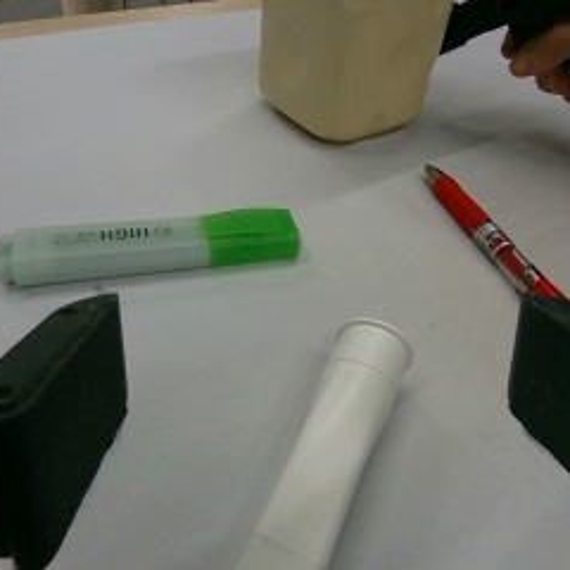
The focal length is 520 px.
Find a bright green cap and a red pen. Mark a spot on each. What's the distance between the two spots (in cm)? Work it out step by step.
Bright green cap: pixel (250, 236), depth: about 21.7 cm
Red pen: pixel (528, 279), depth: about 21.8 cm
Offset across the image: about 11.9 cm
Depth offset = 21.8 - 21.7 = 0.1 cm
Straight-line distance = sqrt(offset across the image^2 + depth offset^2) = sqrt(11.9^2 + 0.1^2) = 11.9 cm
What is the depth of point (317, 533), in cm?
12.6
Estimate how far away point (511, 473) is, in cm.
16.4
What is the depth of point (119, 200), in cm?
24.8
